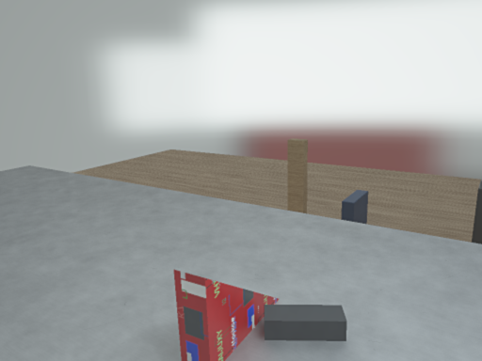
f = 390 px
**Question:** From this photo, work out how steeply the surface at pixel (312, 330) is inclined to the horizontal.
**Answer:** 90 deg

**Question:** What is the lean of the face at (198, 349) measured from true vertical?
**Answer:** 0 deg

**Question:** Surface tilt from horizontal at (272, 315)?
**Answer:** 1 deg

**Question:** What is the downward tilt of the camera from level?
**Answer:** 15 deg

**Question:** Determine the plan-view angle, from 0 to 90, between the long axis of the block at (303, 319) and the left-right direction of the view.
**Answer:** 4 deg

